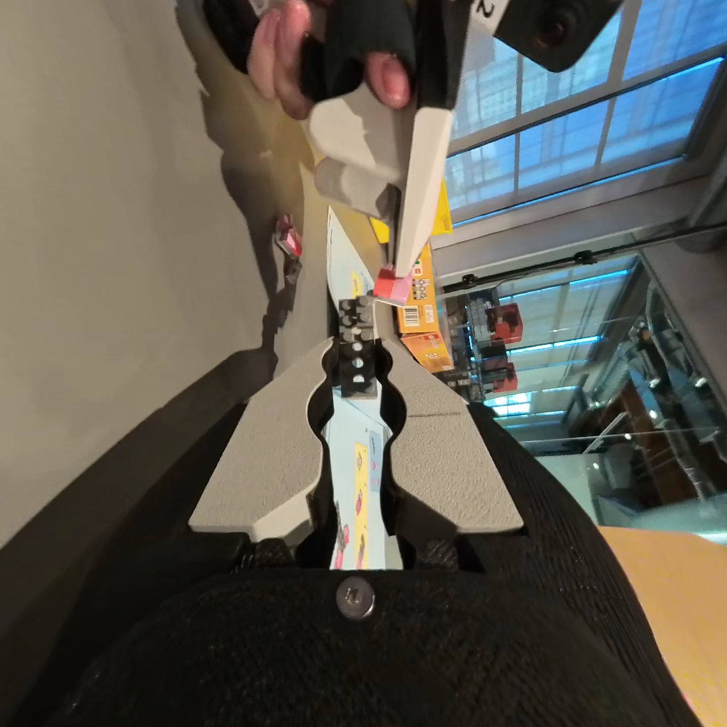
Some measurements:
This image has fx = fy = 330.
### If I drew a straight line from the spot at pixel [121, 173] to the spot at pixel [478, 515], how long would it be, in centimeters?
That's roughly 15 centimeters.

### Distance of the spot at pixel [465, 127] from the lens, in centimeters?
Maybe 278 centimeters.

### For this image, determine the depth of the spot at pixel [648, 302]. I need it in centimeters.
It's roughly 350 centimeters from the lens.

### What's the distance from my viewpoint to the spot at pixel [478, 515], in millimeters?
Looks like 65 millimeters.

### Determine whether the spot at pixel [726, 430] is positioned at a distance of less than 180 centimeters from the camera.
no

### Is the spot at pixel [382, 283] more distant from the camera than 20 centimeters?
no

